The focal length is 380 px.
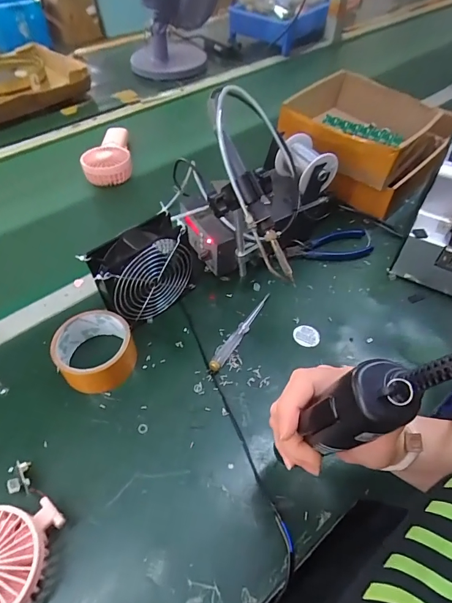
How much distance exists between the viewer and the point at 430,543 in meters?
0.248

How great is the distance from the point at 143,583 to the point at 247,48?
126.5 centimetres

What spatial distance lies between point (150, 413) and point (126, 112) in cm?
69.0

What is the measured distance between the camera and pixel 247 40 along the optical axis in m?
1.114

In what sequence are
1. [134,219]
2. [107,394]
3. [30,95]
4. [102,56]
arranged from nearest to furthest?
[107,394], [134,219], [30,95], [102,56]

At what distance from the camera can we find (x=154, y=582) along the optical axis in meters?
0.336

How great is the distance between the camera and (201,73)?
1.037 m

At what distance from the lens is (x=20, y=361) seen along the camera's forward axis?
466 mm

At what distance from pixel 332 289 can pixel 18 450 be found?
439mm

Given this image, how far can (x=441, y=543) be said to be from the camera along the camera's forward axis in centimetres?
24.6

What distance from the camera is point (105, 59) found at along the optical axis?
1082 millimetres

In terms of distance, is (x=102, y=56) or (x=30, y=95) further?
(x=102, y=56)

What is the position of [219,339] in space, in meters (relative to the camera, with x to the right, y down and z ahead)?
(-0.008, 0.049, 0.495)

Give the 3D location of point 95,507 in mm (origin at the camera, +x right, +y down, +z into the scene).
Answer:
(-129, 204, 377)

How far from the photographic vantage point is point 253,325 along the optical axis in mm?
509

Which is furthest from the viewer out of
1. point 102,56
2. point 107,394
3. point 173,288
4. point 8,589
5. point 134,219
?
point 102,56

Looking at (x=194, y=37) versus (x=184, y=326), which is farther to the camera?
(x=194, y=37)

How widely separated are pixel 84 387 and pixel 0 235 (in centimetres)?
31.6

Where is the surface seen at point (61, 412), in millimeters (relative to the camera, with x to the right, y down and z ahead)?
(-187, 126, 432)

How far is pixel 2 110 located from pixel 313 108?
62.8cm

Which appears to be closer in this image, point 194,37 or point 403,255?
point 403,255

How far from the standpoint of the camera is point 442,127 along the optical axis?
688 millimetres

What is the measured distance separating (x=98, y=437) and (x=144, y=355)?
10.9cm
